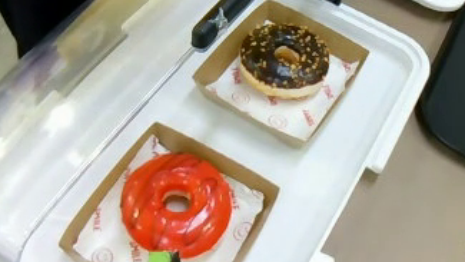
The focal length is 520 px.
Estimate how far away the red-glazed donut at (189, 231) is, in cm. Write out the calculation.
Actual size ≈ 8.9 cm
Opposite edges: (124, 191), (229, 216)
Size in pixels = √((229 - 124)² + (216 - 191)²) = 108 px
Distance from the camera = focal length · actual size / size in pixels = 520 · 8.9 / 108 = 42.9 cm
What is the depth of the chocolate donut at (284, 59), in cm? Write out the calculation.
Actual size ≈ 8.9 cm
Opposite edges: (241, 58), (328, 64)
Size in pixels = √((328 - 241)² + (64 - 58)²) = 87 px
Distance from the camera = focal length · actual size / size in pixels = 520 · 8.9 / 87 = 53.2 cm
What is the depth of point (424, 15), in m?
0.64
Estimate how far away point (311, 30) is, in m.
0.56
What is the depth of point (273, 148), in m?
0.49
